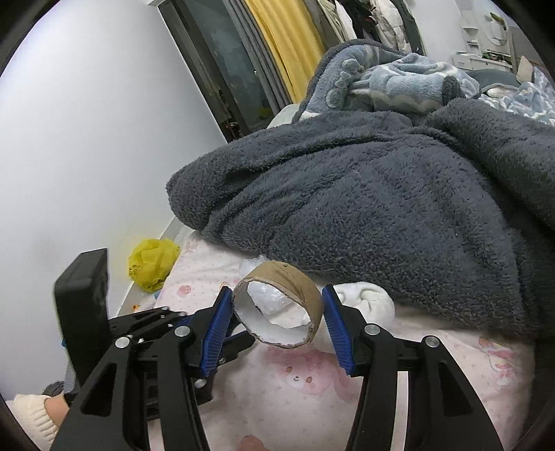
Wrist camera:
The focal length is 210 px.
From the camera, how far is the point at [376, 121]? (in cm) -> I'd estimate 28.4 cm.
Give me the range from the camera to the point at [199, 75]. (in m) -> About 1.739 m from the camera.
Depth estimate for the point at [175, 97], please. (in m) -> About 1.488 m.
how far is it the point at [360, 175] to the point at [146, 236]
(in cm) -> About 135.4 cm apart.
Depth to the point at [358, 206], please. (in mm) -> The depth is 168 mm.
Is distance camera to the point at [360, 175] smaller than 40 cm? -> yes
